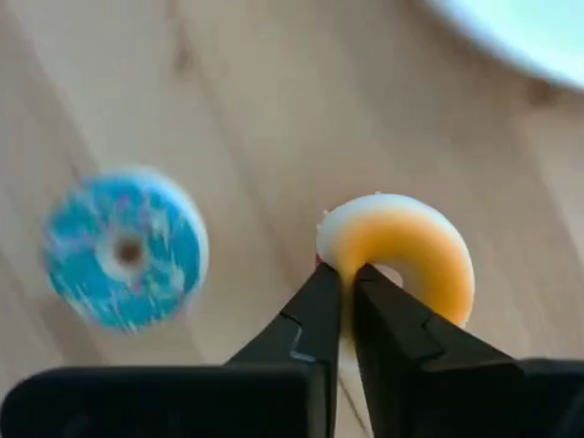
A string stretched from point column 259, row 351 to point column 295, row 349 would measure 0.2 inches.
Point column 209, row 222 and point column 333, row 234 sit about 2.1 inches from each other.
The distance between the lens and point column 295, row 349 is 2.4 inches.
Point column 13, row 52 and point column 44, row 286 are 3.0 inches apart.
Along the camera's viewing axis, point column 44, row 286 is 5.5 inches out.
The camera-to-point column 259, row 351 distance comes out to 2.4 inches.
